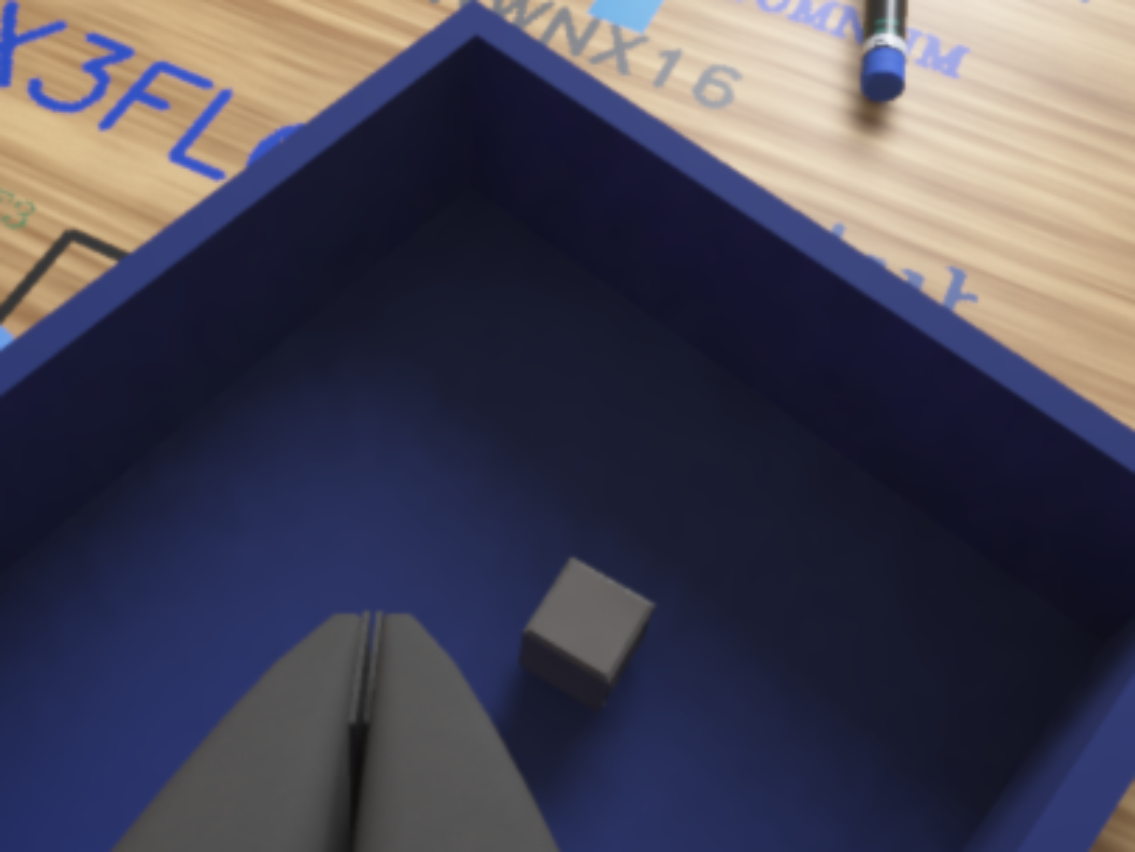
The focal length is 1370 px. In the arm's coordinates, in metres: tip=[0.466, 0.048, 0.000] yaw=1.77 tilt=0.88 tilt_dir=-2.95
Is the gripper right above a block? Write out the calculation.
Block: pixel (584, 634)
Spot straight below the gripper: (389, 831)
Gap right in the picture ≈ 0.032 m
Gap up in the picture ≈ 0.028 m
Picture right, in the arm's axes = (cos(yaw), sin(yaw)) = (cos(1.77), sin(1.77)) = (-0.198, 0.980)
Picture up, in the arm's axes = (-sin(yaw), cos(yaw)) = (-0.980, -0.198)
Move = gap right · picture right + gap up · picture up = 0.032 · (-0.198, 0.980) + 0.028 · (-0.980, -0.198) = (-0.034, 0.026) m
Goal = tip + move = (0.466, 0.048) + (-0.034, 0.026) = (0.432, 0.074) m
Length of the move = √((-0.034)² + 0.026²) = 0.043 m
Lined up (within 0.02 m)? 0.043 ≥ 0.02, so no
